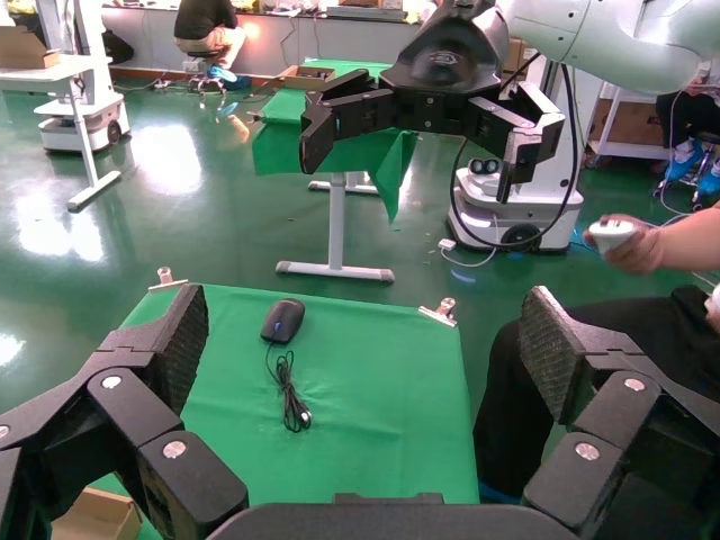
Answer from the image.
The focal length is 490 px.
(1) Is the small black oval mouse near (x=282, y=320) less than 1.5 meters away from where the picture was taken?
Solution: yes
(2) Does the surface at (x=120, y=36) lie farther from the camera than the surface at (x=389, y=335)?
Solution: yes
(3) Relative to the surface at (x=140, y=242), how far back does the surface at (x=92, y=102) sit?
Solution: 0.92 meters
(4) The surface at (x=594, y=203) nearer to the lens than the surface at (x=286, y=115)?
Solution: no
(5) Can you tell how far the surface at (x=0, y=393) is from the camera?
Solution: 1.47 meters
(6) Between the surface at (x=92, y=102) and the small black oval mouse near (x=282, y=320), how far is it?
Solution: 3.14 meters
